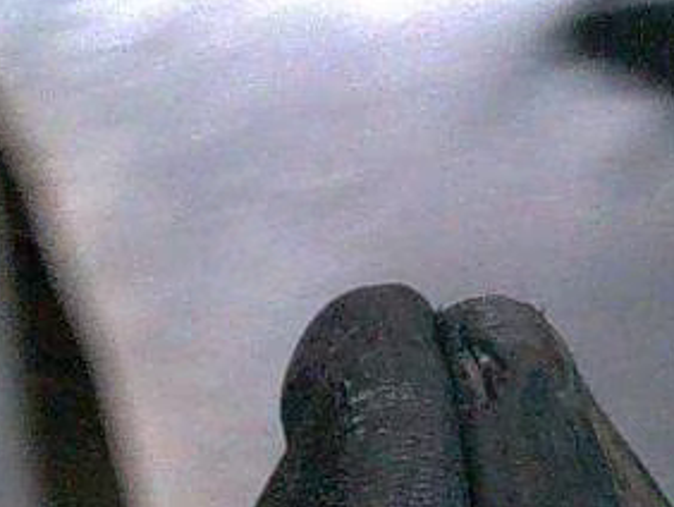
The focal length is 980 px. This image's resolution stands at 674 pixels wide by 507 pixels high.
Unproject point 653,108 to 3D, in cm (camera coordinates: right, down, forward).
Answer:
(7.6, -3.4, 23.0)

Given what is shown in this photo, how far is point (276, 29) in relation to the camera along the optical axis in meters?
0.279

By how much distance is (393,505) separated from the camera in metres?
0.064

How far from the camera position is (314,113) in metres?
0.273

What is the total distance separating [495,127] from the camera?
245mm

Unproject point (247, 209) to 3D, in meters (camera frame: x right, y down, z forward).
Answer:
(-0.025, -0.012, 0.279)

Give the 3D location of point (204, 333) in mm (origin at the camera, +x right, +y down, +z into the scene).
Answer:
(-40, 24, 296)

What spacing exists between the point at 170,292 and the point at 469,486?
0.234m

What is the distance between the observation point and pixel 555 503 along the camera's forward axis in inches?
2.47

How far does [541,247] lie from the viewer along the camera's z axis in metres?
0.256

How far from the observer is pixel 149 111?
287 millimetres

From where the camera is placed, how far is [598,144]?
238 millimetres

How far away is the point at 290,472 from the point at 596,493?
0.071ft

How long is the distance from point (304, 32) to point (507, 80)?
6.6cm

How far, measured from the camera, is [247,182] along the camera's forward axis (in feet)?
0.912
